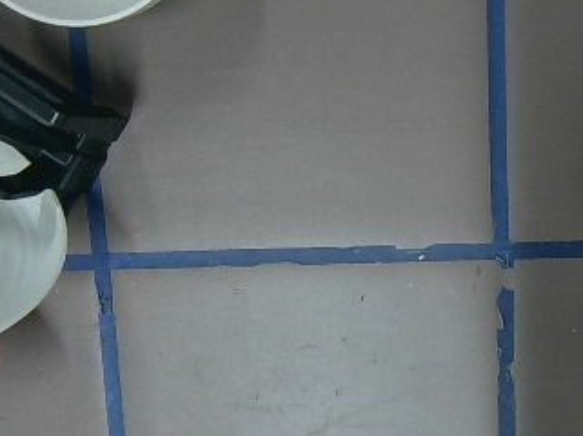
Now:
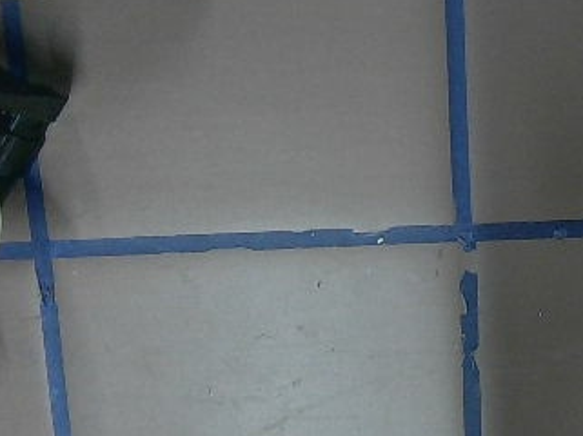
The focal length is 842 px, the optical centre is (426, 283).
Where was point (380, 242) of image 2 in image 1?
[421, 259]
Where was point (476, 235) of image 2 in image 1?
[513, 253]
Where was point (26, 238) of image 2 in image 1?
[86, 251]
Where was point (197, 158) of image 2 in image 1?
[249, 178]
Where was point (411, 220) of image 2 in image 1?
[451, 239]
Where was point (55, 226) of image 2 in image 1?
[114, 239]
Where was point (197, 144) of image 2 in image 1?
[249, 164]
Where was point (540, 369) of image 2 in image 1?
[573, 383]
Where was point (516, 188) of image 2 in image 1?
[553, 209]
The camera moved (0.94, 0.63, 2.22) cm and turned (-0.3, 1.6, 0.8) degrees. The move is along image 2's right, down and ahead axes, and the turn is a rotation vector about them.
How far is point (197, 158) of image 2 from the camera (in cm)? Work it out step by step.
Match in image 1: (249, 178)
Lens distortion: small
Without the rotation = (249, 178) rotated by (0.3, -1.6, -0.8) degrees = (223, 176)
Disparity in x = 223 - 197 = 26 px
Pixels from centre = 223 - 426 = -203 px
Depth = (focal length * move right - pixels from centre * move ahead) / disparity = (842 * 0.94 - (-203) * 2.22) / 26 = (791.48 - (-450.66)) / 26 = 1242.14 / 26 = 47.8 cm
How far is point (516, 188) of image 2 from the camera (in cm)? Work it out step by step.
Match in image 1: (553, 209)
Lens distortion: small
Without the rotation = (553, 209) rotated by (0.3, -1.6, -0.8) degrees = (528, 203)
Disparity in y = 203 - 188 = 15 px
Pixels from centre = 203 - 283 = -80 px
Depth = (focal length * move down - pixels from centre * move ahead) / disparity = (842 * 0.63 - (-80) * 2.22) / 15 = (530.46 - (-177.6)) / 15 = 708.06 / 15 = 47.2 cm
